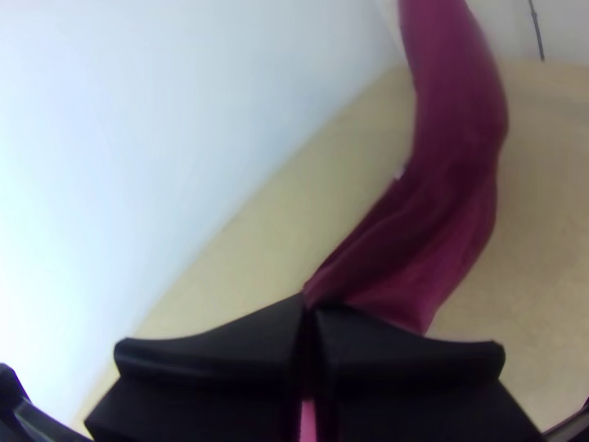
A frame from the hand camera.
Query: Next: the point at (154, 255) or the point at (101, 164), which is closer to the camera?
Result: The point at (101, 164), by the look of it.
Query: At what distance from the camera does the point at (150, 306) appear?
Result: 0.543 meters from the camera.
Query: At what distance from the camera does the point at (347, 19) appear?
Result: That's 0.716 meters.
